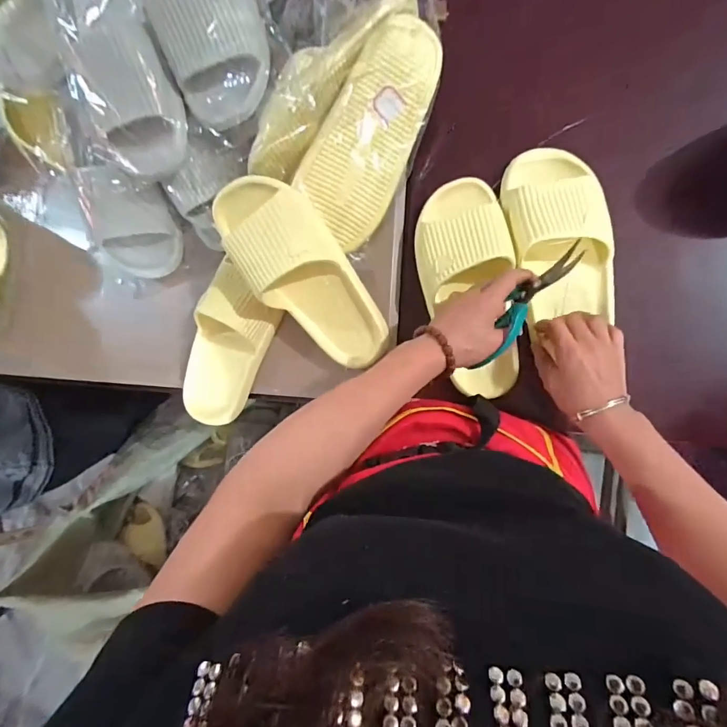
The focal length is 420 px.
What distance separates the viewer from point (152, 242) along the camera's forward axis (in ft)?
1.76

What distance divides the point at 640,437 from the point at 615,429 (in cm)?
2.0

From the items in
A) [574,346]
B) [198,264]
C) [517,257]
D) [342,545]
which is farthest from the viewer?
[198,264]

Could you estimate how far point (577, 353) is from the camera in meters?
0.41

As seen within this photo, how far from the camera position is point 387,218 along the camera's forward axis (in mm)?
513

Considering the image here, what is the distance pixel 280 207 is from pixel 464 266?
0.658 feet

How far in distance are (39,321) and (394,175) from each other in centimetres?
57.0

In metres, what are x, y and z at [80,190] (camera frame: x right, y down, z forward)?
(-0.334, -0.205, 0.496)

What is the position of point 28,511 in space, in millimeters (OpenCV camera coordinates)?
(-1111, 491, 1393)

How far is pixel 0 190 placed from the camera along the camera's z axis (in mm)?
584

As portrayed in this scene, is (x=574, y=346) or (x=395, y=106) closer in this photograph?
(x=574, y=346)

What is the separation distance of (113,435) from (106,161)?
1.903 feet

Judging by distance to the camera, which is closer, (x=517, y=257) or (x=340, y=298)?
(x=517, y=257)

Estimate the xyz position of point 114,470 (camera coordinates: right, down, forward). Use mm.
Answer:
(-531, 227, 894)

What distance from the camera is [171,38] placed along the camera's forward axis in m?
0.42

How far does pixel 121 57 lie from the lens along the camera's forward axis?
423mm

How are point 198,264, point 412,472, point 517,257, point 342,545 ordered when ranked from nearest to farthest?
1. point 342,545
2. point 412,472
3. point 517,257
4. point 198,264

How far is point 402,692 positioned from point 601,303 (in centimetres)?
44.1

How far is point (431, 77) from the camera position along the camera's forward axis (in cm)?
44.9

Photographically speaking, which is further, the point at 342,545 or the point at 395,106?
the point at 395,106

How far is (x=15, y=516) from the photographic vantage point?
1.36m

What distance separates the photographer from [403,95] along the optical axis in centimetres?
45.4

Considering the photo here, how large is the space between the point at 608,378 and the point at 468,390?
0.462 feet
